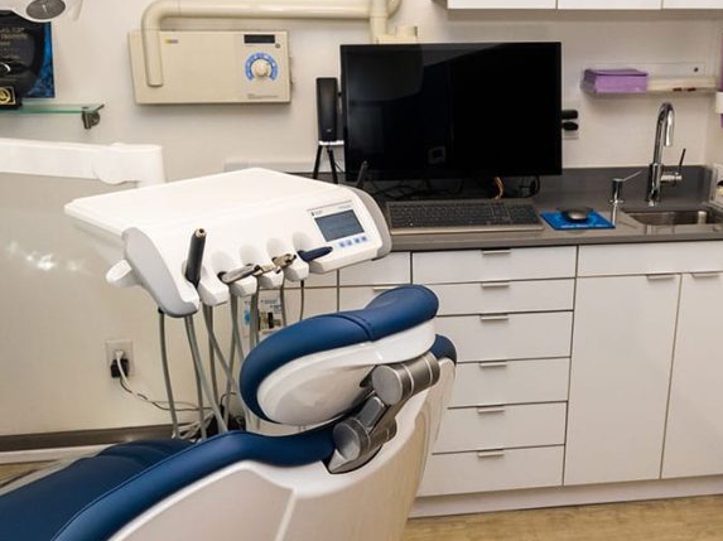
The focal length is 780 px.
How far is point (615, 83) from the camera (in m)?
2.52
